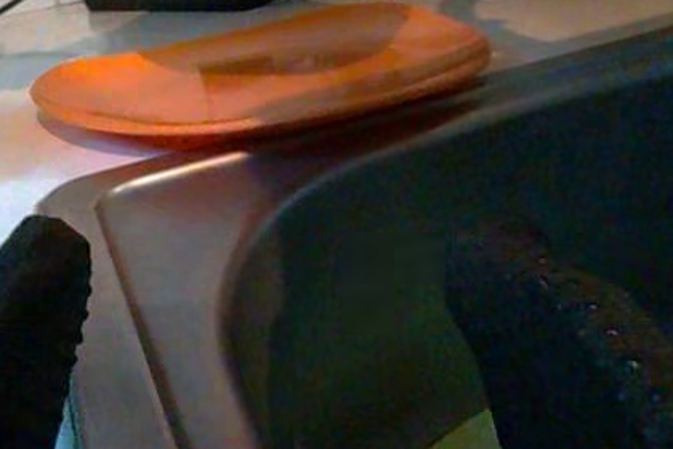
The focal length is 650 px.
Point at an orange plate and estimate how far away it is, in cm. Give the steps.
Location: (327, 63)
Edges: (61, 120), (478, 33)
Apparent span = √((478 - 61)² + (120 - 33)²) = 426 px
Physical span ≈ 21.5 cm
Distance from the camera = focal length · physical span / apparent span = 650 · 21.5 / 426 = 32.8 cm
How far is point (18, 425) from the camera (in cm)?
7.2
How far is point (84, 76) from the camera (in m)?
0.377
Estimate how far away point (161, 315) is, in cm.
16.6
